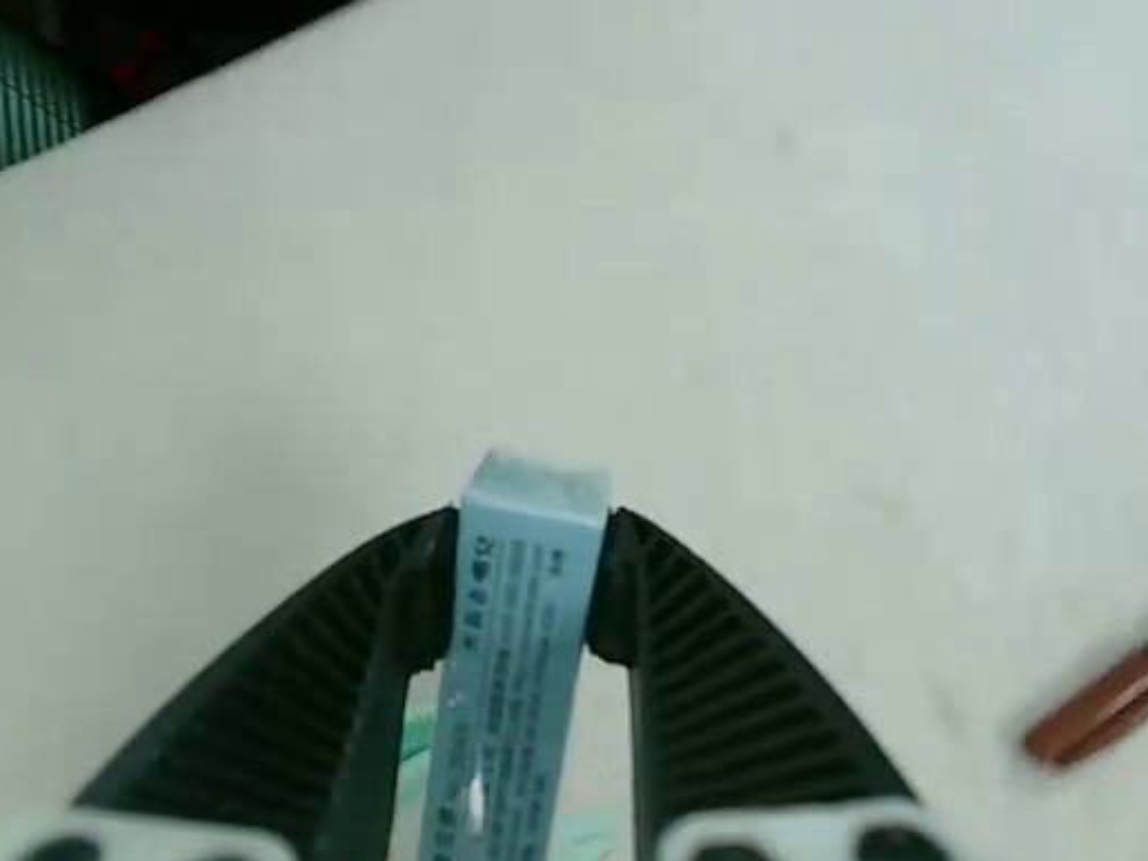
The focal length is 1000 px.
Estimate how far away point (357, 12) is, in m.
0.426
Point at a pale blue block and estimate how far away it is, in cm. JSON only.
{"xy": [510, 699], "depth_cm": 13.5}
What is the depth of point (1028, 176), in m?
0.323
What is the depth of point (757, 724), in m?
0.094
